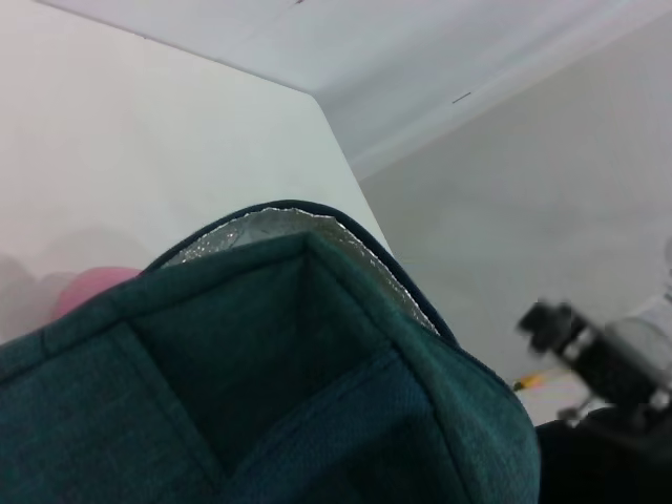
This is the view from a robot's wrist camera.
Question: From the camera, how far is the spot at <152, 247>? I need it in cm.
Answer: Approximately 44.0 cm.

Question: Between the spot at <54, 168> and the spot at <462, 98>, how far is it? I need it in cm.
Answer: Around 94.3 cm.

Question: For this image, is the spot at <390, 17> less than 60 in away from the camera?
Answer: Yes.

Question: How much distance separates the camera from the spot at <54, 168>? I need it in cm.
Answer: 38.8 cm or so.

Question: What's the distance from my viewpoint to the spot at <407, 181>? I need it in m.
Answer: The depth is 1.480 m.

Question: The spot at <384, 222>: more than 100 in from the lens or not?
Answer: No.

